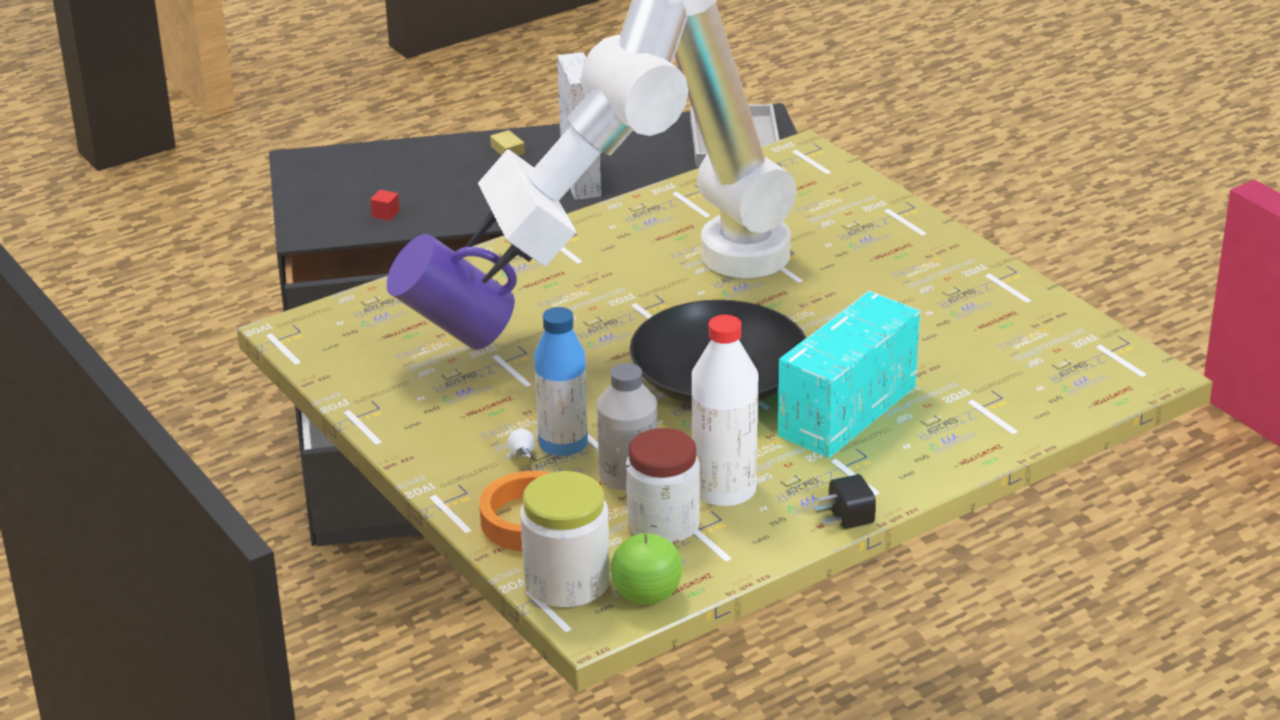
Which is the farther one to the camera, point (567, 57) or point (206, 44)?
point (206, 44)

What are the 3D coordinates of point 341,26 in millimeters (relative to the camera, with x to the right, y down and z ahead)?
(-636, -711, 4982)

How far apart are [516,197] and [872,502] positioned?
0.488m

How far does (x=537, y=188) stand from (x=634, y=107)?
0.137 m

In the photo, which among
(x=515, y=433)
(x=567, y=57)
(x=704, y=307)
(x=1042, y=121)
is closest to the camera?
(x=515, y=433)

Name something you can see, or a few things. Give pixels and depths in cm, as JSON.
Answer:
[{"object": "bottle", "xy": [560, 386], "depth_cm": 229.8}, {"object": "charger", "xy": [848, 502], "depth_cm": 221.6}]

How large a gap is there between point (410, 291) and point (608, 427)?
10.96 inches

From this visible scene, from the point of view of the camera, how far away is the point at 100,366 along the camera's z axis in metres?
2.017

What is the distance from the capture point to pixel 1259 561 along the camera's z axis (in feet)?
11.229

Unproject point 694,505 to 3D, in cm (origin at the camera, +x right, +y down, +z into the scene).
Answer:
(5.2, 13.8, 221.0)

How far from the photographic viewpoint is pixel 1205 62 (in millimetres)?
4775

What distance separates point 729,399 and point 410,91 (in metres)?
2.645

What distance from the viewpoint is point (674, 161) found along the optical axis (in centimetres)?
340.5

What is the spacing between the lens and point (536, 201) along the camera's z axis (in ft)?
7.718

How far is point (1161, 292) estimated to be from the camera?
4.043m

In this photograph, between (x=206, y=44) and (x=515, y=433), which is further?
(x=206, y=44)

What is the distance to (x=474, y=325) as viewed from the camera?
2430 millimetres

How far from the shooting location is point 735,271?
8.571ft
